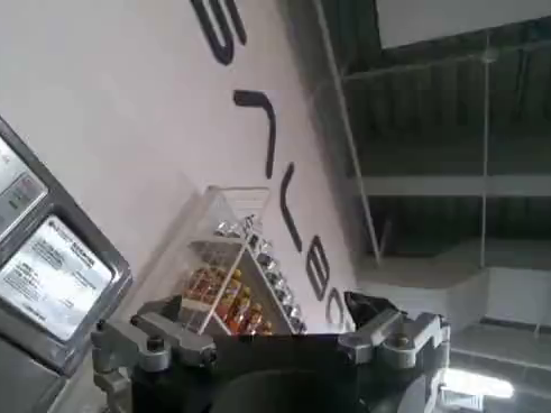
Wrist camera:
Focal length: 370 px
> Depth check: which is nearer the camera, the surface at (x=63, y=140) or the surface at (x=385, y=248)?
Pretty sure it's the surface at (x=63, y=140).
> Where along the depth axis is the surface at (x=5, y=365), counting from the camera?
10.3 cm from the camera.
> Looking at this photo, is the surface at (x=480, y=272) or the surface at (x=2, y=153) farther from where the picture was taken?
My answer is the surface at (x=480, y=272).
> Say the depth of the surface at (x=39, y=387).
11.3 cm, roughly.
